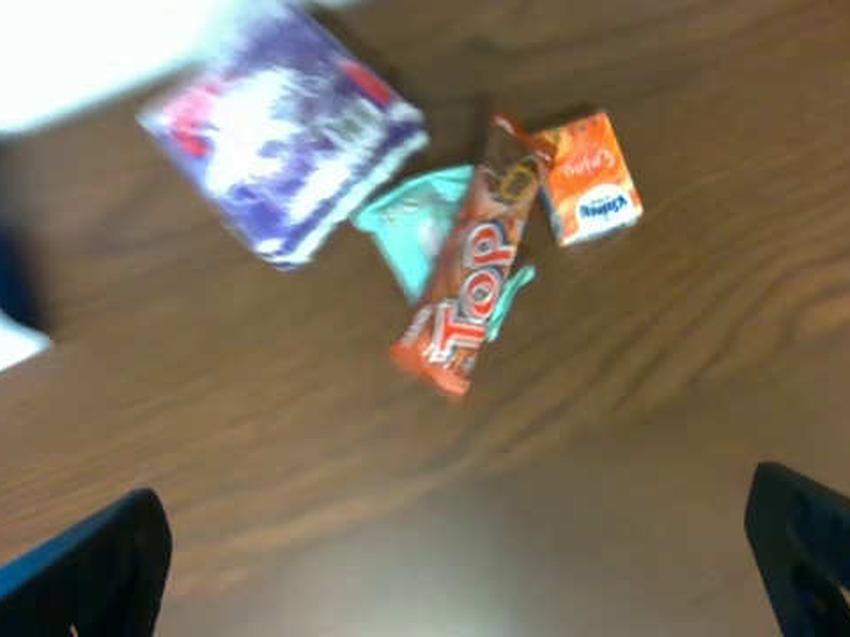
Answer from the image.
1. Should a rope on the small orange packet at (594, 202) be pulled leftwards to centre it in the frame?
Yes.
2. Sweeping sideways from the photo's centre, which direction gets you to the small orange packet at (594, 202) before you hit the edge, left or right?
Right.
